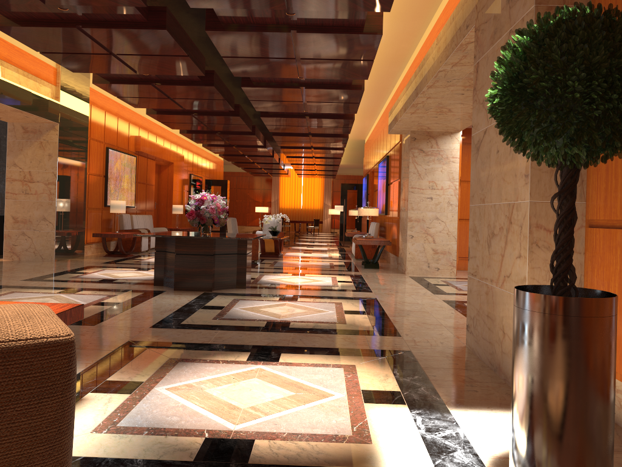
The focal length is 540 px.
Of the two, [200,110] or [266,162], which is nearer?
[200,110]

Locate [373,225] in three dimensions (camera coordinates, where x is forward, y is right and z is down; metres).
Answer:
(13.54, 1.58, 0.35)

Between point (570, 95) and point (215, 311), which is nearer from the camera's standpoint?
point (570, 95)

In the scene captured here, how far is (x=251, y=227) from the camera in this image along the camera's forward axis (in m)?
35.0

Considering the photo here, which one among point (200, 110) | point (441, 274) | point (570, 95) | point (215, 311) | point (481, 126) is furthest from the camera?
point (200, 110)

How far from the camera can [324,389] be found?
3314 millimetres

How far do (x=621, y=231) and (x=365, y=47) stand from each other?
4861 millimetres

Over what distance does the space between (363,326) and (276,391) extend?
2.14 m

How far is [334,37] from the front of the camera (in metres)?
6.68

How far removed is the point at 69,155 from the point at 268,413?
386 inches

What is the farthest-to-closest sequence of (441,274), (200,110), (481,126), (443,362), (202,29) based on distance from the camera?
(200,110)
(441,274)
(202,29)
(481,126)
(443,362)

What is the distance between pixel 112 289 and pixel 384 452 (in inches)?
222

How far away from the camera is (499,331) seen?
3738 mm

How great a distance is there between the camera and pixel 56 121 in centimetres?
1056

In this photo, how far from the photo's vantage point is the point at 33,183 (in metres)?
10.7

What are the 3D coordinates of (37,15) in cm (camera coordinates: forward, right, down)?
(649, -329, -237)

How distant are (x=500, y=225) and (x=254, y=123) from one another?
15445 mm

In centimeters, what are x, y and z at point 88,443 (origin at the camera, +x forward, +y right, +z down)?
(245, -101, 105)

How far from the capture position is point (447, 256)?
10.2m

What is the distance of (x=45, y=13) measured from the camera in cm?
640

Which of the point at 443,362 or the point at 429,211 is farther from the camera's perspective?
the point at 429,211

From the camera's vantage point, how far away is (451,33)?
549cm

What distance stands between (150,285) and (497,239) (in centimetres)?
535
